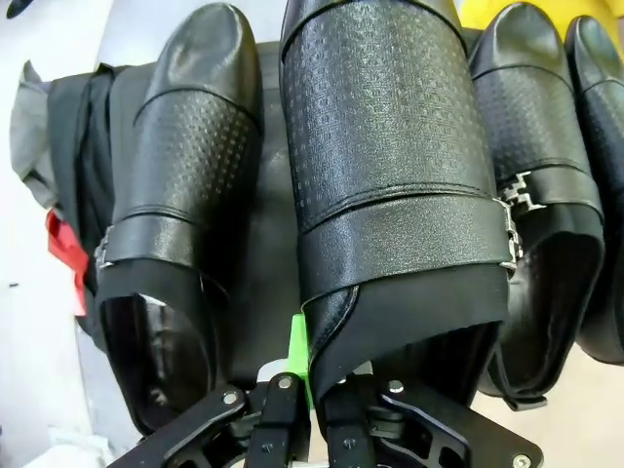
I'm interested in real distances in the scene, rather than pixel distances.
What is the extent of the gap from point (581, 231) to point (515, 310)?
3.48 inches

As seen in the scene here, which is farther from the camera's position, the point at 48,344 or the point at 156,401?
the point at 48,344

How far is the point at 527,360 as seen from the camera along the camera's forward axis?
18.9 cm

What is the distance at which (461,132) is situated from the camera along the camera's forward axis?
0.104 meters

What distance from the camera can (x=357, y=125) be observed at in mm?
103

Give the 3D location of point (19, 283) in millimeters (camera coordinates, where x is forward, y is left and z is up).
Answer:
(1255, 1416, -206)

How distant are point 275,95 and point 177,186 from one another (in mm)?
98

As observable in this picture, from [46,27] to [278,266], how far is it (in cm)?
227.6

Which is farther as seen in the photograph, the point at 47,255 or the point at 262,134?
the point at 47,255

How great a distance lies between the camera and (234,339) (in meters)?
0.253

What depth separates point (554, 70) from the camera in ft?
0.576

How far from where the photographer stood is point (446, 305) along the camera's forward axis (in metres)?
0.090

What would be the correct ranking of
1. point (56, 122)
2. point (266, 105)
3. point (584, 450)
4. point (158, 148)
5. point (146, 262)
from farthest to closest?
point (56, 122) > point (584, 450) > point (266, 105) > point (158, 148) > point (146, 262)

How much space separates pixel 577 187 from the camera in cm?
14.6

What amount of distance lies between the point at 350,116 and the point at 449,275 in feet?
0.183

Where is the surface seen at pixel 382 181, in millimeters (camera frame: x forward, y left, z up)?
(98, -19, 16)

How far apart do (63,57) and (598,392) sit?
88.75 inches

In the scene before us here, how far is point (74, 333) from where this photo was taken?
1222 millimetres

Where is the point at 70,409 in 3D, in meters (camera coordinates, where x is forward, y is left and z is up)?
(1.198, 1.112, -0.771)

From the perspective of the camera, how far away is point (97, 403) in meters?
1.195

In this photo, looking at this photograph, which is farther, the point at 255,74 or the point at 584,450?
the point at 584,450

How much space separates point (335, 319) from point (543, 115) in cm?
17.3

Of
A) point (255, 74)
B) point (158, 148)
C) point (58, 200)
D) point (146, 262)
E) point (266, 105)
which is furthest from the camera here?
point (58, 200)
